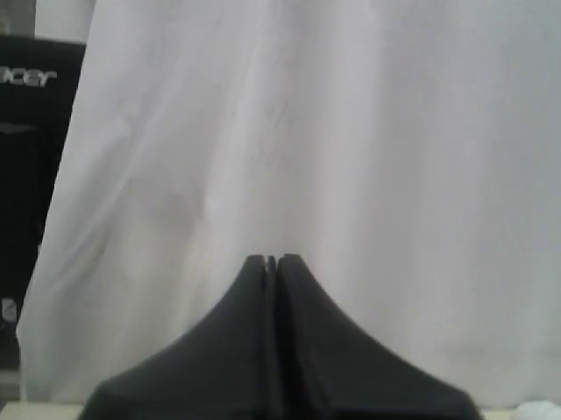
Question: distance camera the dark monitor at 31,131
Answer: approximately 68.1 cm

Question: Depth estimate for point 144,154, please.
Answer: approximately 58.3 cm

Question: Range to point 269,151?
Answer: approximately 62.1 cm

